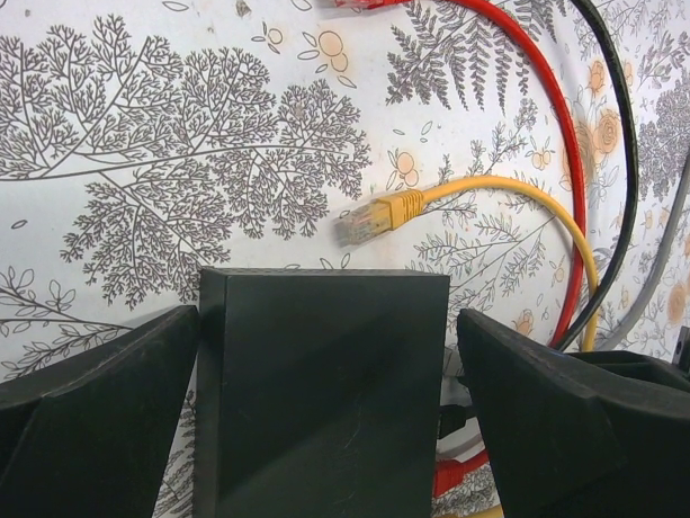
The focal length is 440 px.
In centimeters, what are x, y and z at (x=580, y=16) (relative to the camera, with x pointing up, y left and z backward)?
(15.0, -14.6, -27.7)

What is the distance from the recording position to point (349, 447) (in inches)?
6.58

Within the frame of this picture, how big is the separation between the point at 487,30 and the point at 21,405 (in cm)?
24.7

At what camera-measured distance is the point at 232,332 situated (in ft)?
0.449

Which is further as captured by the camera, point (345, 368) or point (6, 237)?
point (345, 368)

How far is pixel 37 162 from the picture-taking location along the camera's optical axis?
0.122 m

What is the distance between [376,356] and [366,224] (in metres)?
0.056

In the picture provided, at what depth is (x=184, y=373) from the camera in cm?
13.4

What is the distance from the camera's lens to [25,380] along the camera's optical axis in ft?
0.270

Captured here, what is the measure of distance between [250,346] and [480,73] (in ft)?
0.590

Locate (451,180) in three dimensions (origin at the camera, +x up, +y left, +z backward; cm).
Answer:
(3.9, -5.3, -22.1)

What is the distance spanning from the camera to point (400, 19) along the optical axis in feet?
0.638

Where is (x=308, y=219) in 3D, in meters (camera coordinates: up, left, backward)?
(0.016, 0.014, -0.175)

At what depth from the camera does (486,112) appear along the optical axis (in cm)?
23.3

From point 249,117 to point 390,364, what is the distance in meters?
0.108

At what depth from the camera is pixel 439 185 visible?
0.709ft

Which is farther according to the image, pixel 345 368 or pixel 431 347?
pixel 431 347

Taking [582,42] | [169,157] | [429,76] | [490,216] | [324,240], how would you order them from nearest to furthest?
[169,157] → [324,240] → [429,76] → [490,216] → [582,42]

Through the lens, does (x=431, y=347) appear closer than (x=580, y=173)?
Yes

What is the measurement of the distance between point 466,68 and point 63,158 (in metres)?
0.184

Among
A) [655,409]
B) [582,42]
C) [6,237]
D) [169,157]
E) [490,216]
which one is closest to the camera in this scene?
[655,409]

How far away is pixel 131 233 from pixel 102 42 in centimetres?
5.8

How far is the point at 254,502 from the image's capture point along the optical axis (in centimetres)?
14.7
